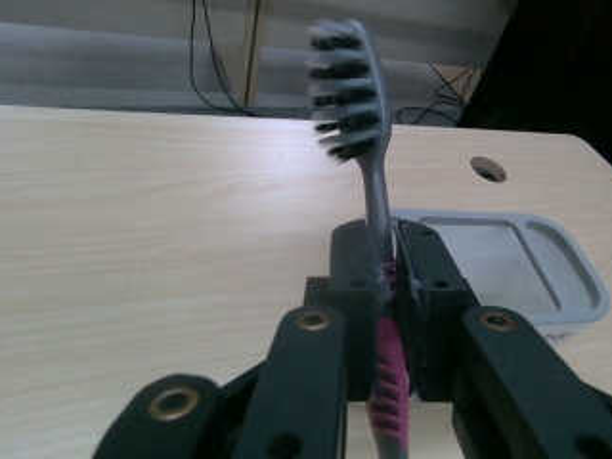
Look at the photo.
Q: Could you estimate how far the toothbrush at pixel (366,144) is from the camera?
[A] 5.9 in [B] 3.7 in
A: [B]
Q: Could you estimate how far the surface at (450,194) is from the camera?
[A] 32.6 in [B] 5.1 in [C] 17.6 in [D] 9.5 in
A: [C]
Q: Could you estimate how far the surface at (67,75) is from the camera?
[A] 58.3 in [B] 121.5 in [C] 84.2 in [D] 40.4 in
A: [A]
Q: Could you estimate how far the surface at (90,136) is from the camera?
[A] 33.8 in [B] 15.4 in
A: [B]
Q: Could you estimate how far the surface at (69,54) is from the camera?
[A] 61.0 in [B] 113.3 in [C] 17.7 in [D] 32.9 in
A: [A]
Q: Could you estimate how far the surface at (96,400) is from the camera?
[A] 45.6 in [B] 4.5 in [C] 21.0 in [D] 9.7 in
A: [D]
